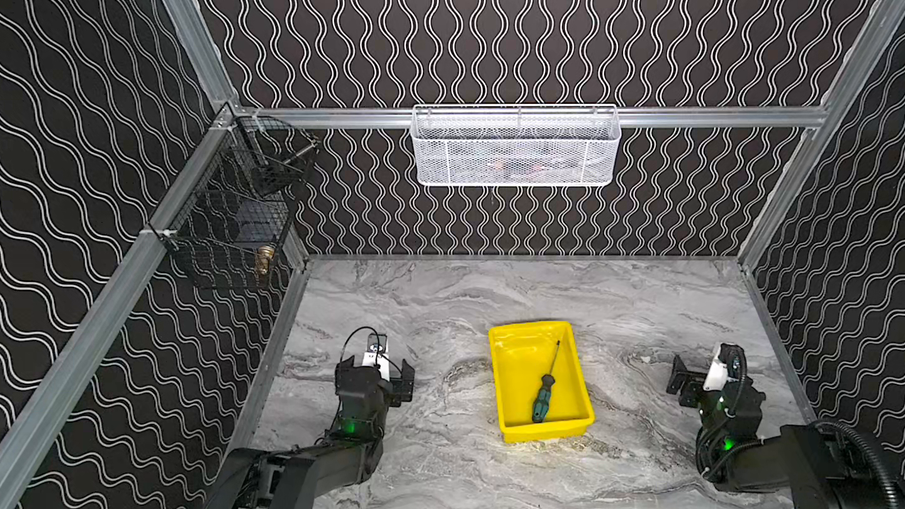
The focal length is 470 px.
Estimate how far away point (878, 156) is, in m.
0.834
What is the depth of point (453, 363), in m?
1.029
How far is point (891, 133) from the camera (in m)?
0.808
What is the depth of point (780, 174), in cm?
107.3
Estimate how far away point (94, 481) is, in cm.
64.1
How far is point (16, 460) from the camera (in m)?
0.495
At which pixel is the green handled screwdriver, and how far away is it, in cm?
(541, 407), 92.7 cm
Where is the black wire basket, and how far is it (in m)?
(236, 215), 0.930 m
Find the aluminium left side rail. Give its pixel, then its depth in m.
(121, 318), 0.638 m
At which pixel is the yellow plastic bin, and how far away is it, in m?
(522, 355), 1.041 m
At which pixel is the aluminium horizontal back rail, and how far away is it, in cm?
(243, 117), 92.7 cm
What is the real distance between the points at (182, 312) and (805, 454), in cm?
93.8
